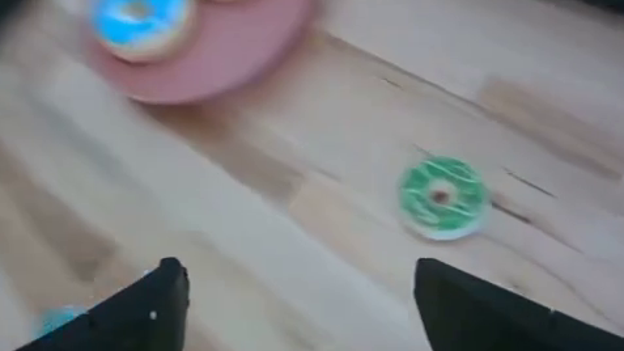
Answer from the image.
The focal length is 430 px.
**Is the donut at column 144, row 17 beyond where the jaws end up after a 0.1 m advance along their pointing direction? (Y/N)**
Y

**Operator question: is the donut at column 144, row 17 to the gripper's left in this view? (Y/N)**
Y

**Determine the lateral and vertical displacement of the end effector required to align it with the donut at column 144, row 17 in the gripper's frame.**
left by 0.102 m / up by 0.074 m

